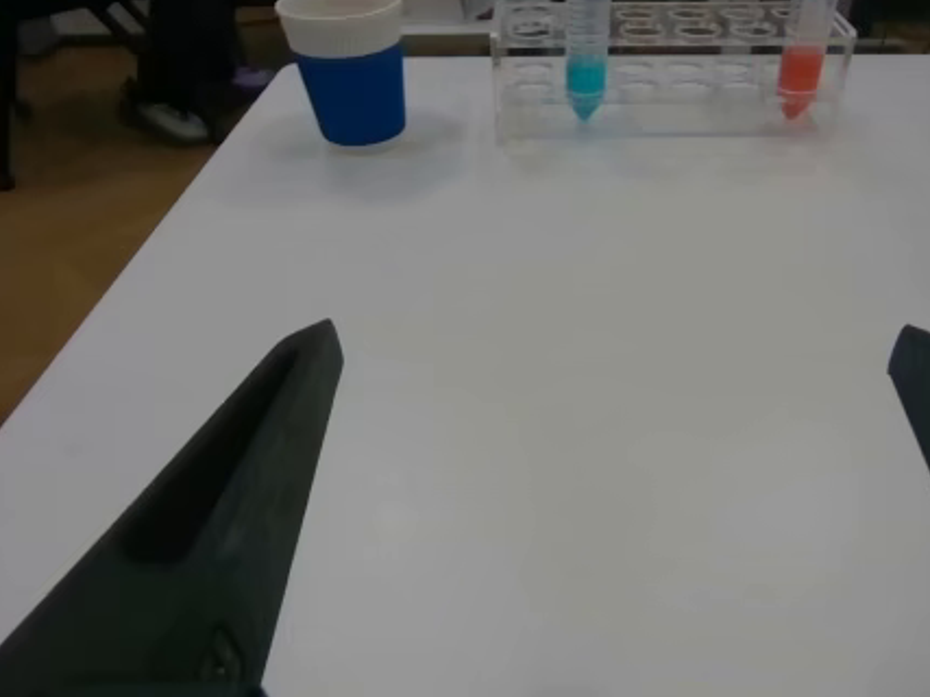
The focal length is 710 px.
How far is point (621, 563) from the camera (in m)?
0.25
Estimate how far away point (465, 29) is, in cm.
196.2
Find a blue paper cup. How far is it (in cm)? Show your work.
Location: (343, 18)
Edge pixels: (298, 67), (400, 65)
Size in pixels = √((400 - 298)² + (67 - 65)²) = 102 px
True size ≈ 6.3 cm
Depth = focal length × true size / size in pixels = 710 × 6.3 / 102 = 43.9 cm
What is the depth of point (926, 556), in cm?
25.5
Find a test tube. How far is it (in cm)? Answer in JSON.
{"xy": [589, 16], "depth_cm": 44.4}
